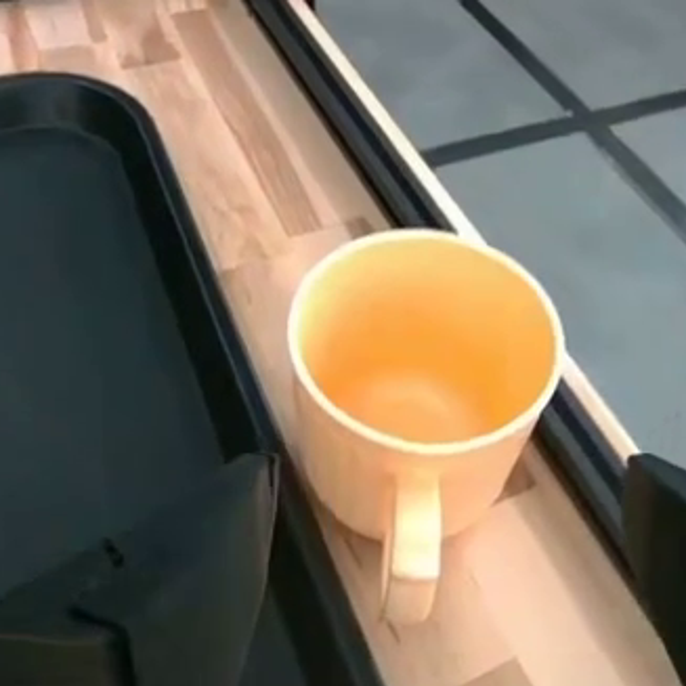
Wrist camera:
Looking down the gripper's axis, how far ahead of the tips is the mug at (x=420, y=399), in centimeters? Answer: approximately 18 centimeters
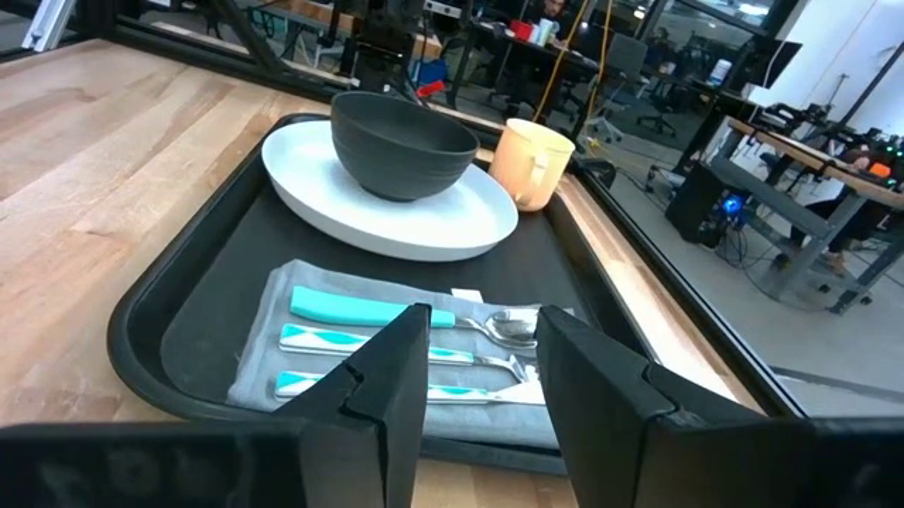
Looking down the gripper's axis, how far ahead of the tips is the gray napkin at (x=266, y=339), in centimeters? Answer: approximately 14 centimeters
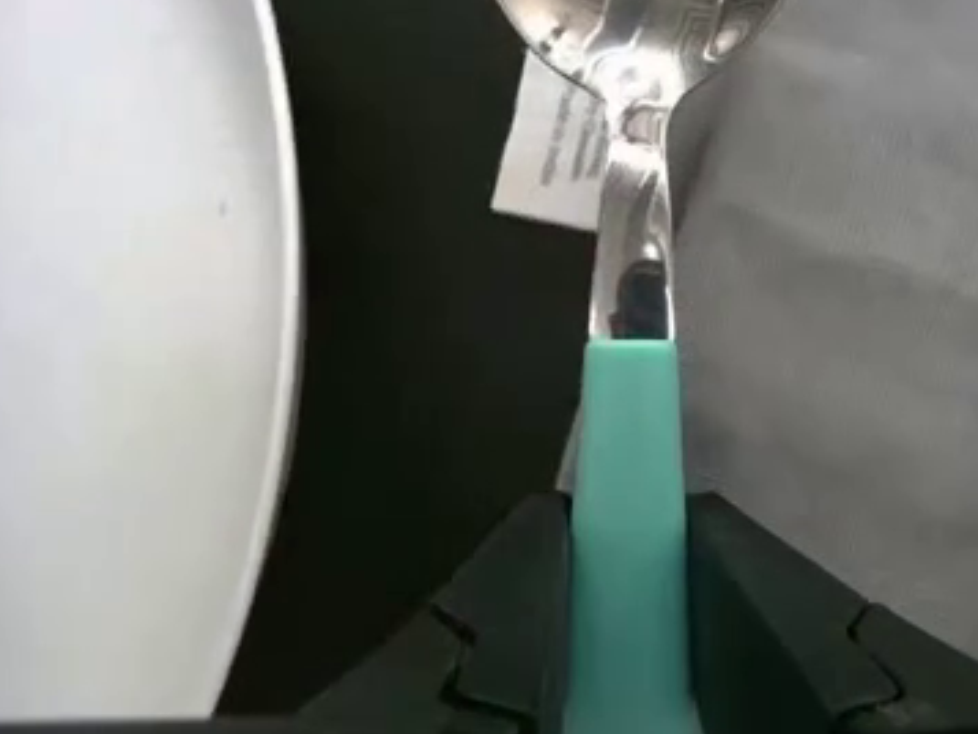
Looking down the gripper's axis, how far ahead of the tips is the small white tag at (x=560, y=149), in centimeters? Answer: approximately 4 centimeters
